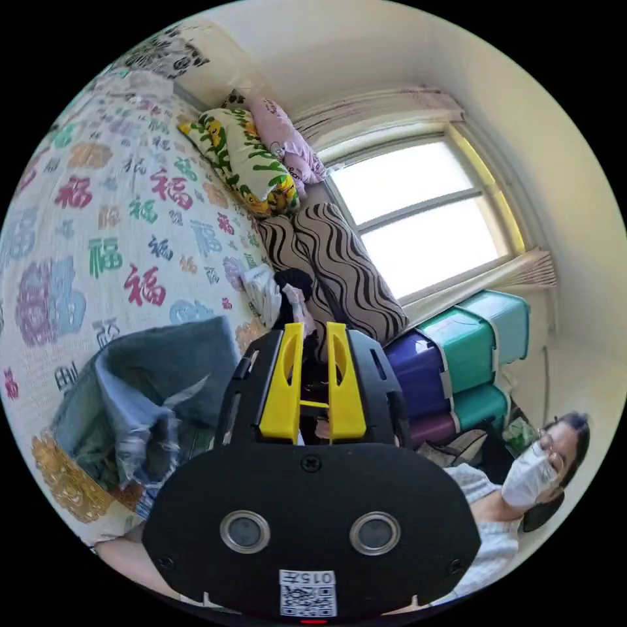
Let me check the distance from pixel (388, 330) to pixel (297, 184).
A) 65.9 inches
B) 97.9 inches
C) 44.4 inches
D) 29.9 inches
C
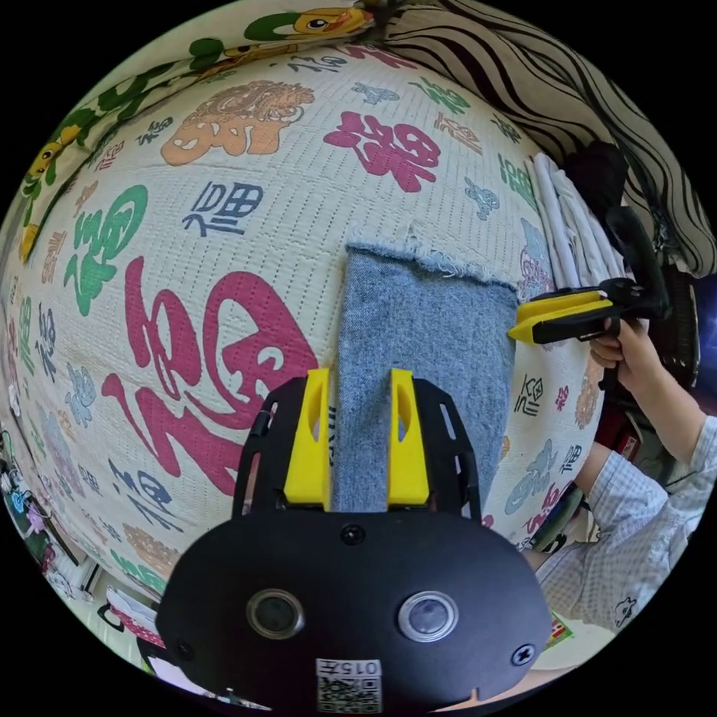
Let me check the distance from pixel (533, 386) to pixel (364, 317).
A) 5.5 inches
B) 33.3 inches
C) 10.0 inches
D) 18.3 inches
C
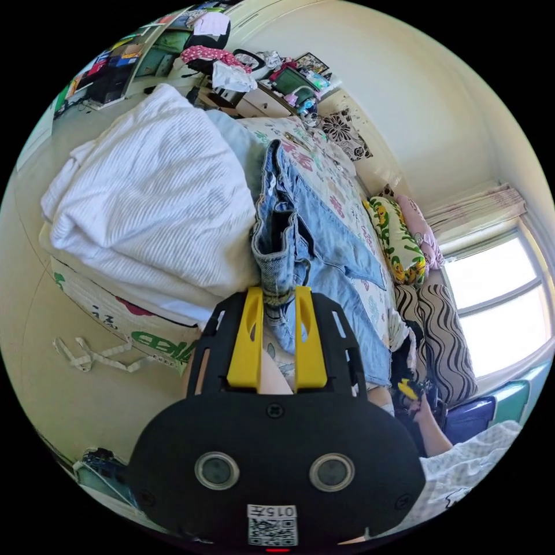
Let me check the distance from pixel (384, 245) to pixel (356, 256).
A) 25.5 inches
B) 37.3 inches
B
